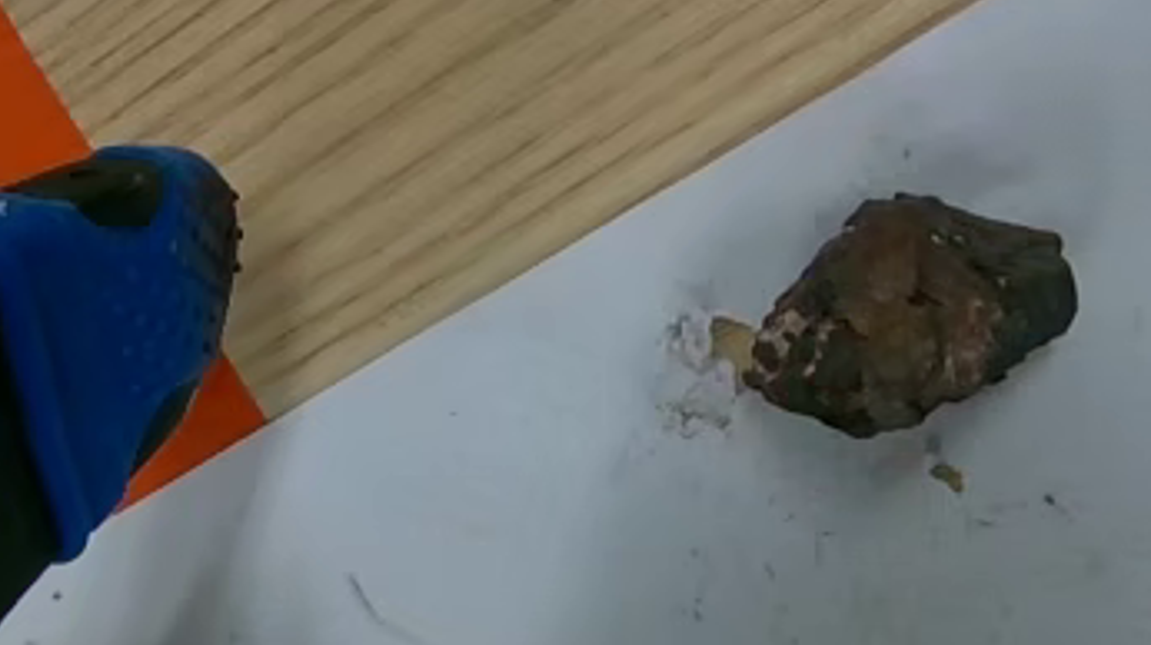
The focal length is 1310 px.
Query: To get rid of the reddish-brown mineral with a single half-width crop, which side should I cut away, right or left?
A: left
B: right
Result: B
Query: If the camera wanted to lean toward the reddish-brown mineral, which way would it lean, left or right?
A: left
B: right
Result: B
